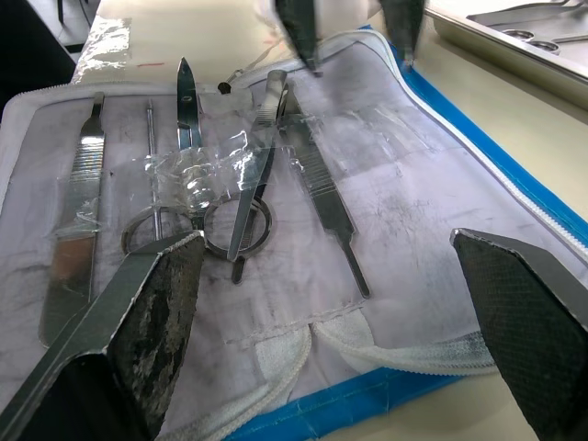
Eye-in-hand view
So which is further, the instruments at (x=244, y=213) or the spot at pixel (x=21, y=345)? instruments at (x=244, y=213)
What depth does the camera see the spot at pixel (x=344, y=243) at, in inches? 4.1
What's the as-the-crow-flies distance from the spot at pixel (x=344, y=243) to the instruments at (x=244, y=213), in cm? 3.1
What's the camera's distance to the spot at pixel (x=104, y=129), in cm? 13.9
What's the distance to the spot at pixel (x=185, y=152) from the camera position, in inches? 5.1
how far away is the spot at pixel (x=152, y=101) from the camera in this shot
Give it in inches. 6.0
